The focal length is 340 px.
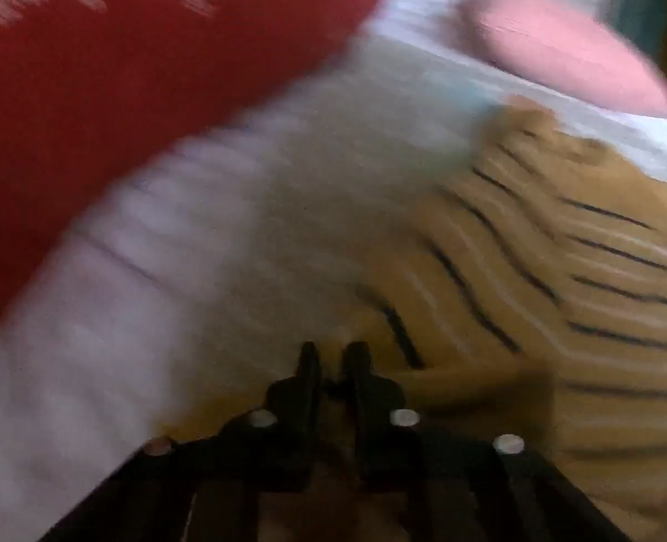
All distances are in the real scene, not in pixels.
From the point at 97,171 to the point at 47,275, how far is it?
91mm

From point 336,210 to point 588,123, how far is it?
0.420 meters

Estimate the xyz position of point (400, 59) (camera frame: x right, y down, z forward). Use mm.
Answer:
(88, -275, 375)

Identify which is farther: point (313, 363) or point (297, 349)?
point (297, 349)

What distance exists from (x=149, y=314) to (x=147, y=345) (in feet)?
0.068

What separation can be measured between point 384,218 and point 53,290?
24.3cm

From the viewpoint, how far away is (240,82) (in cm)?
23.6

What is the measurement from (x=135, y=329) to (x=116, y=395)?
41 mm

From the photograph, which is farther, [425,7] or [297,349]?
[425,7]

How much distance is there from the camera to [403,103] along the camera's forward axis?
1.027 feet

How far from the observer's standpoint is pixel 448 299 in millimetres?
156

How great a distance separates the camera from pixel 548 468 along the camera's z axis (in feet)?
0.177

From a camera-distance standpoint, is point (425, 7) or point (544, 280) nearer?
point (544, 280)

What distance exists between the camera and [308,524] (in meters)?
0.098

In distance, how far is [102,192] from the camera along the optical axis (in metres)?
0.201

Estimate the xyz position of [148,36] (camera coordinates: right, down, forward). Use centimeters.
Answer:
(-11.6, -14.6, 15.0)

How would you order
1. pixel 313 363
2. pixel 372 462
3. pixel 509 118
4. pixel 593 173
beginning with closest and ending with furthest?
1. pixel 372 462
2. pixel 313 363
3. pixel 593 173
4. pixel 509 118

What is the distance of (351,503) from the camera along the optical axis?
0.103 m

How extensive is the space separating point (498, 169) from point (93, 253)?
1.005ft

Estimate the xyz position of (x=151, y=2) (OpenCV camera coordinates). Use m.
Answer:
(-0.113, -0.165, 0.137)

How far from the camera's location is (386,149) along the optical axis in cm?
26.0

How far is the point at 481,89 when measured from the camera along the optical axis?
0.348 meters

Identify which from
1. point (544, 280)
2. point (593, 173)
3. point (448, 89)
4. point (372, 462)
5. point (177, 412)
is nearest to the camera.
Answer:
point (372, 462)
